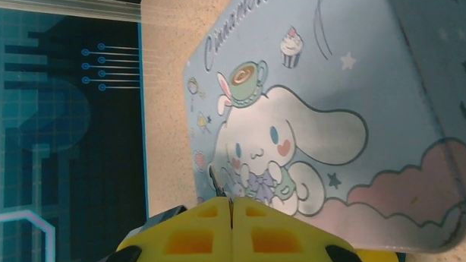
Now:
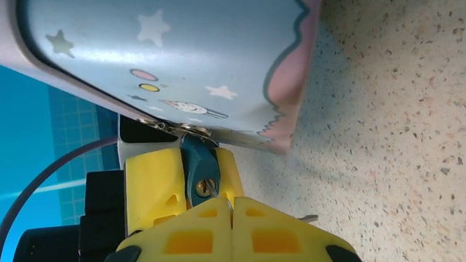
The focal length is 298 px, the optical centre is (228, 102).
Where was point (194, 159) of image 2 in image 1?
moved
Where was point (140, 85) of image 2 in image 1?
moved
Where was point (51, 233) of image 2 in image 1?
out of view
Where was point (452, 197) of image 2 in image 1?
out of view
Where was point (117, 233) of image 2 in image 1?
out of view
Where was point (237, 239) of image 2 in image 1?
on the gripper
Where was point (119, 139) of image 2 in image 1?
moved
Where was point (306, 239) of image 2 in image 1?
on the gripper
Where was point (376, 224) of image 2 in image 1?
out of view
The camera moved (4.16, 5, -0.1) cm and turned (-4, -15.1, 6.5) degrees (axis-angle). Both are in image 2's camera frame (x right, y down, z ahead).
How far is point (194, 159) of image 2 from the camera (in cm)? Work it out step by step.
Same point in image 1: it moved, so can't triangulate
Depth ≈ 11.5 cm
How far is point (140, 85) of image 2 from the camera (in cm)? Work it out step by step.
Same point in image 1: it moved, so can't triangulate
Depth ≈ 8.3 cm
